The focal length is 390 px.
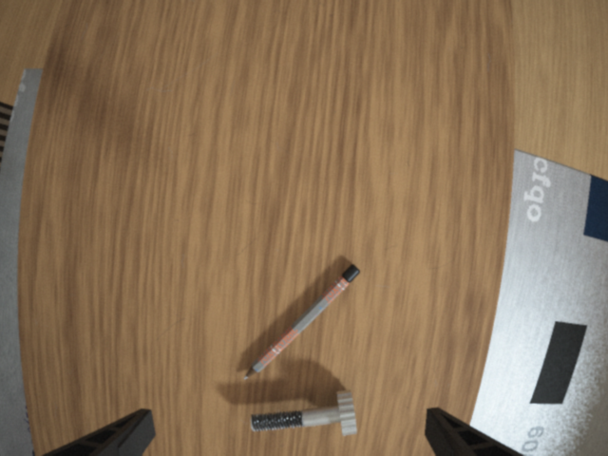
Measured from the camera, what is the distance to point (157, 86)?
9.17 inches

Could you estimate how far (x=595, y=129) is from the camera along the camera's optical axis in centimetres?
96.4

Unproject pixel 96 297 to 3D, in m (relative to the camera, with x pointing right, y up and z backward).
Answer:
(-0.141, -0.047, -0.237)

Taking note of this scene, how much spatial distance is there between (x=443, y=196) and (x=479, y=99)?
0.07 metres

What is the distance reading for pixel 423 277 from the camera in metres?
0.23

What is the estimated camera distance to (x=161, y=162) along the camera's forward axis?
234 millimetres

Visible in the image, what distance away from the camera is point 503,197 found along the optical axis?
0.23m

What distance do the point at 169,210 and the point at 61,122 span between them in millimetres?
110

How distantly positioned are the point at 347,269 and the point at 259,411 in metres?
0.11

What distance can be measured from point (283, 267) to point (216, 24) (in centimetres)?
16.6

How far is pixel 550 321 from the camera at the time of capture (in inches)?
9.24

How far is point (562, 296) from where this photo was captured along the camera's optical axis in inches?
9.21

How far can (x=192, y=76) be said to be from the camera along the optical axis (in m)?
0.23

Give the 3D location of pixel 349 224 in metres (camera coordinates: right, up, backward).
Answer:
(0.027, 0.002, -0.234)
